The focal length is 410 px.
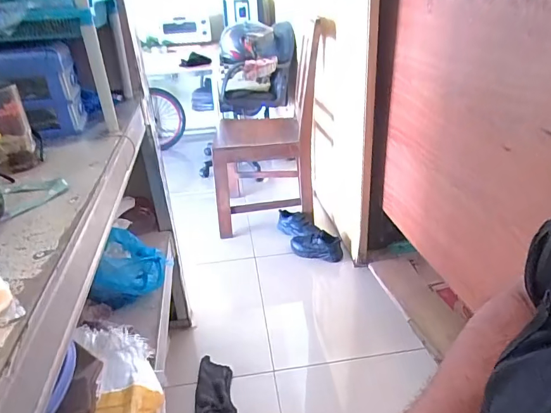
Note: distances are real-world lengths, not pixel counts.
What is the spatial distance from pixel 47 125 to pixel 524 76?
904 millimetres

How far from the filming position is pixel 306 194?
192.4 centimetres

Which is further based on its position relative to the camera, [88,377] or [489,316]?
[88,377]

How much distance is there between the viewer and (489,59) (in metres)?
0.87

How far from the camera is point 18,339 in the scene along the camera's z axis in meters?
0.35

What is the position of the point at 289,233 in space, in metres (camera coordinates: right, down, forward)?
(0.062, 0.123, 1.883)

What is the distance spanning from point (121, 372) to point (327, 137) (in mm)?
1616

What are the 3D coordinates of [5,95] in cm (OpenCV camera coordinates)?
(-39.4, -16.2, 59.9)

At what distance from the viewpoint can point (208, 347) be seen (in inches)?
52.07

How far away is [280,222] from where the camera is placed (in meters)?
1.95

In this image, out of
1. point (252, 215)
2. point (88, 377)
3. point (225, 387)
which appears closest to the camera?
point (88, 377)

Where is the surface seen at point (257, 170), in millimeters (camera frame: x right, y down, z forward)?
(-99, -200, 2257)

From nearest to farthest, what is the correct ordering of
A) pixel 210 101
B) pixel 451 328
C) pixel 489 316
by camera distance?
1. pixel 489 316
2. pixel 451 328
3. pixel 210 101

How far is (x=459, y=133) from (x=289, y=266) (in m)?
0.90

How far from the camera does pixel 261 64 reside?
2482 millimetres

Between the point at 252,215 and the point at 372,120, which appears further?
the point at 252,215

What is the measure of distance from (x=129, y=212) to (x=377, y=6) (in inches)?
38.80

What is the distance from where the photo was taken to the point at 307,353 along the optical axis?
1663mm

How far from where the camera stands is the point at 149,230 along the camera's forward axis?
1211mm

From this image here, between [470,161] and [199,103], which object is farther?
[199,103]

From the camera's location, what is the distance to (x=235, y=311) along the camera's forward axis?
1.60 m

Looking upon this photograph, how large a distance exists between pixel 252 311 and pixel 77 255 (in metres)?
1.15

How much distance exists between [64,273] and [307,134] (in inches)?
59.17
